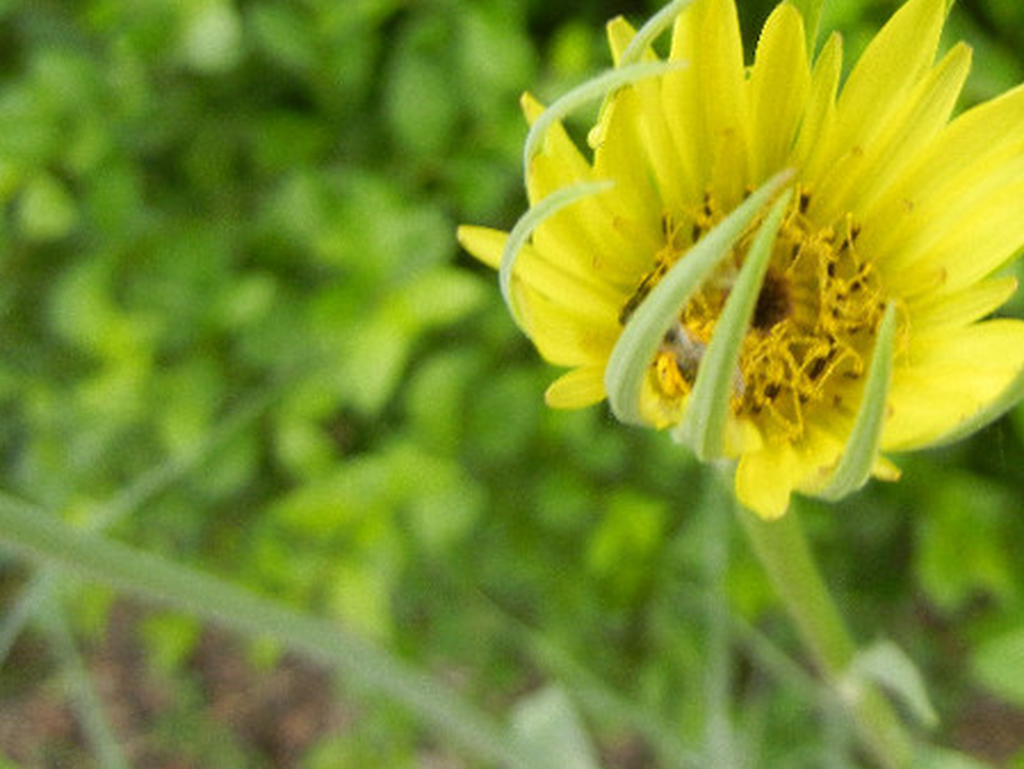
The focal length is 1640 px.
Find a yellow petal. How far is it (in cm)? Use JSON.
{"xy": [708, 92], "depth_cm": 12.5}
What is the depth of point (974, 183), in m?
0.125
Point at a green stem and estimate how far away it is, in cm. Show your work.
Position in the image: (824, 630)
Opposite edges: (742, 507), (899, 767)
Size in the image = √((899 − 742)² + (767 − 507)²) = 304 px
True size ≈ 2.5 cm
Depth = focal length × true size / size in the image = 1640 × 2.5 / 304 = 13.5 cm
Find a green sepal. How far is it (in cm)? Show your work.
Position in the image: (728, 347)
Opposite edges: (696, 457), (781, 195)
Size in the image = √((781 − 696)² + (457 − 195)²) = 275 px
True size ≈ 1.7 cm
Depth = focal length × true size / size in the image = 1640 × 1.7 / 275 = 10.1 cm
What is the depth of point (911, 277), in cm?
13.4
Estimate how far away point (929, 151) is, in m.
0.128
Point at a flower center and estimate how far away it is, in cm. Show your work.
Position in the image: (783, 322)
Opposite edges: (626, 316), (883, 313)
Size in the image = √((883 − 626)² + (316 − 313)²) = 257 px
True size ≈ 2.2 cm
Depth = focal length × true size / size in the image = 1640 × 2.2 / 257 = 14.0 cm
